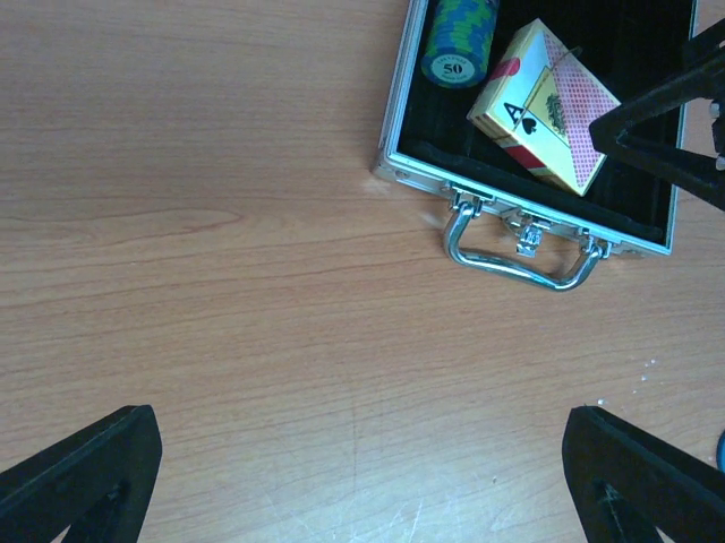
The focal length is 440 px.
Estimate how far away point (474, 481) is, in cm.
26.8
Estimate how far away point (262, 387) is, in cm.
24.0
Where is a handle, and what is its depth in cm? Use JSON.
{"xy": [555, 282], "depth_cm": 28.8}
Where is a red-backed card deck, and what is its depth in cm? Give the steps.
Pixel: (544, 106)
Endpoints: (513, 158), (588, 69)
Apparent span = sqrt((588 - 513)^2 + (158 - 69)^2) = 116 px
Real span ≈ 7.1 cm
Depth = focal length * real span / apparent span = 440 * 7.1 / 116 = 26.9 cm
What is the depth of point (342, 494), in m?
0.245
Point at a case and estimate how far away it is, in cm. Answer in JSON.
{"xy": [391, 129], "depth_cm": 24.6}
